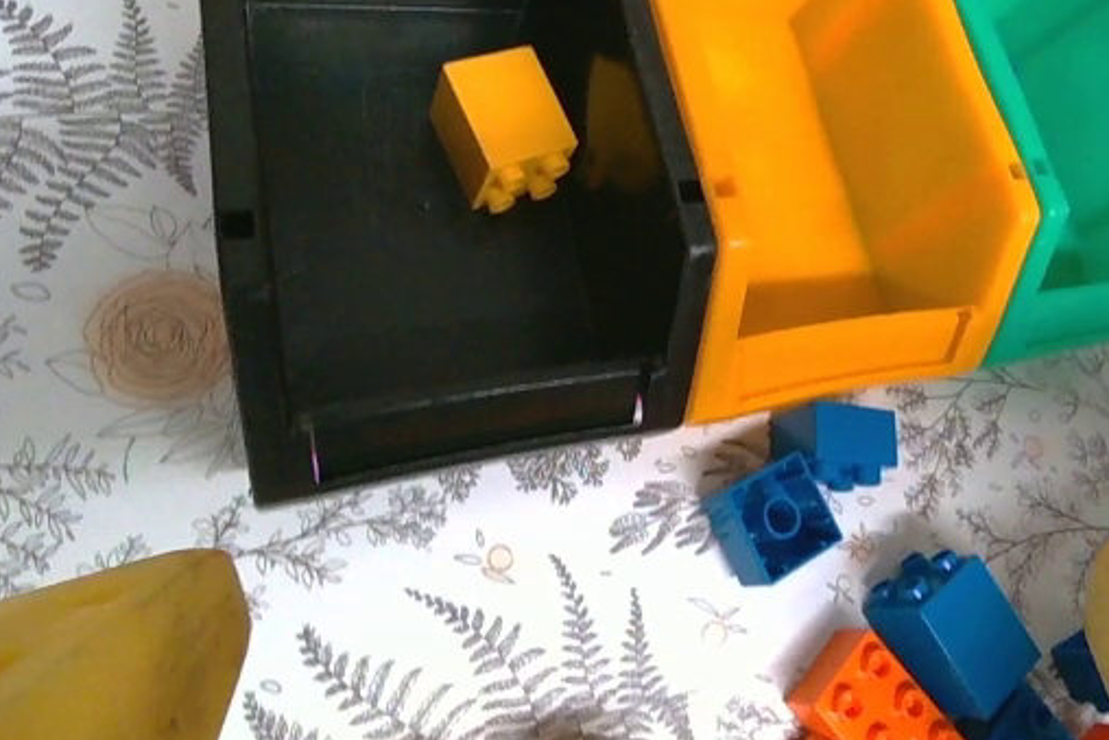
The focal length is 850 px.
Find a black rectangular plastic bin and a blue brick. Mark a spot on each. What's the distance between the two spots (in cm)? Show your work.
Black rectangular plastic bin: at (415, 330), depth ≈ 26.7 cm
Blue brick: at (944, 618), depth ≈ 26.6 cm
Difference in the image plane ≈ 18.9 cm
Depth difference = 26.7 − 26.6 = 0.1 cm
Total distance = √(difference in the image plane² + depth difference²) = √(18.9² + 0.1²) = 18.9 cm
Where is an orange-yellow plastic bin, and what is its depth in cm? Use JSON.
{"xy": [863, 173], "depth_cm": 34.0}
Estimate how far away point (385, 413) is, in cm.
21.3
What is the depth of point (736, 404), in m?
0.26
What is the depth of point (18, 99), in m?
0.25
